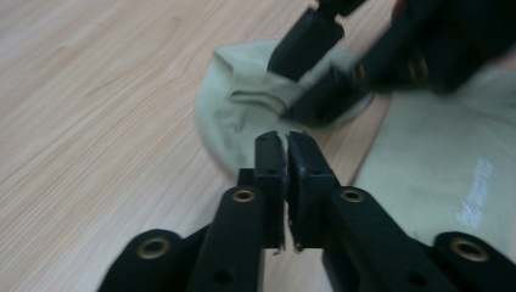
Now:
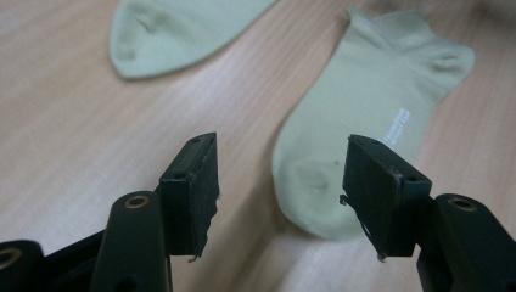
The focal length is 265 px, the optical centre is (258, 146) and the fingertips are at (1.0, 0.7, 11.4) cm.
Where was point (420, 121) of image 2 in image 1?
[506, 172]
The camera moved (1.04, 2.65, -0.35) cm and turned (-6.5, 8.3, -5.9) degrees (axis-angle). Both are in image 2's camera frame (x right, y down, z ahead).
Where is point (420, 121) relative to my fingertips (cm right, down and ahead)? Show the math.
Match in image 1: (506, 172)
Lens distortion: small
Corrected for the turn = (506, 172) rotated by (6.5, -8.3, 5.9) degrees = (439, 161)
Disparity in y = 161 - 121 = 40 px
Pixels from centre = 161 - 146 = 15 px
Depth = (focal length * move down - pixels from centre * move ahead) / disparity = (265 * 2.65 - 15 * (-0.35)) / 40 = (702.25 - (-5.25)) / 40 = 707.5 / 40 = 17.7 cm
Right of the camera = (x - centre x) * depth / focal length = (420 - 258) * 17.7 / 265 = 10.8 cm
Down from the camera = (y - centre y) * depth / focal length = (121 - 146) * 17.7 / 265 = -1.7 cm
From the fingertips = (right, down, depth) - fingertips = (10.8, -1.7, 17.7) - (1.0, 0.7, 11.4) = (9.8, -2.4, 6.3) cm
Between the fingers? no
